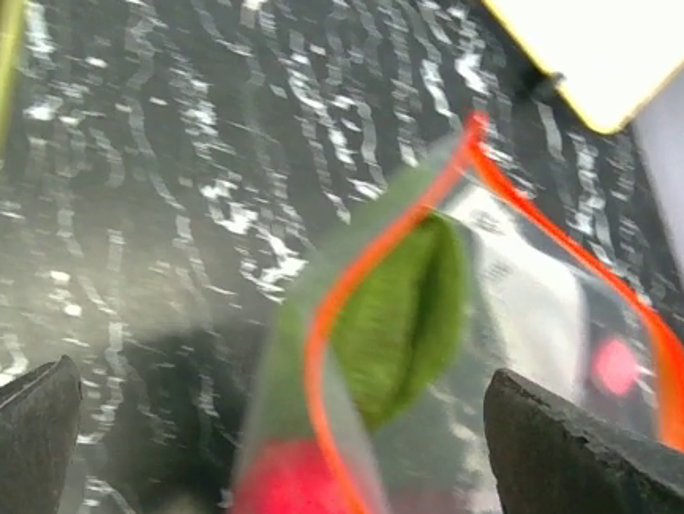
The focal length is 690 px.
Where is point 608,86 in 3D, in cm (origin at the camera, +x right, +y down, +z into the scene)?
(26.4, -16.9, 70.9)

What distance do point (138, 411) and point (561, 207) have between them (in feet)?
1.54

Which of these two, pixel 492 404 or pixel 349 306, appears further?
pixel 349 306

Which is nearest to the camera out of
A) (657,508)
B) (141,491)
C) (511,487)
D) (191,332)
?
(657,508)

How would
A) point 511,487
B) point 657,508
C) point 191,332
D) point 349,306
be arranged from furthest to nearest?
point 191,332
point 349,306
point 511,487
point 657,508

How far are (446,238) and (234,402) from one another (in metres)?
0.28

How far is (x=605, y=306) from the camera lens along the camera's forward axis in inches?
8.91

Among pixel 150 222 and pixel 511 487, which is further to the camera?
pixel 150 222

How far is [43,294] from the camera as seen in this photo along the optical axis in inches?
16.12

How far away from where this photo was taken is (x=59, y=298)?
0.41 metres

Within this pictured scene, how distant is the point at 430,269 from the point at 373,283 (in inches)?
0.80

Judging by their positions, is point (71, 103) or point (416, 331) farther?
point (71, 103)

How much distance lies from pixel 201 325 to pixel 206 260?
4.6cm

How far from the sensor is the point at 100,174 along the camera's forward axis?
446 millimetres

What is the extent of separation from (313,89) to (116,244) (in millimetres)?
215

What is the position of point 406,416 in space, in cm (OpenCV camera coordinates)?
(2.2, 5.5, 23.6)

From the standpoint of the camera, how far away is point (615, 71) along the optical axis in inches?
27.82

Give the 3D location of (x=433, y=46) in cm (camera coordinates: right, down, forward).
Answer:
(8.3, -19.4, 65.1)

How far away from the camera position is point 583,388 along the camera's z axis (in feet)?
0.74

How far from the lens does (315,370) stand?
219mm

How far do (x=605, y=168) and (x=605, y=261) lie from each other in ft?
0.34

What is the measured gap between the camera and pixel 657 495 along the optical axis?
0.264 ft

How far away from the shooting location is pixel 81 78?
45.4 cm
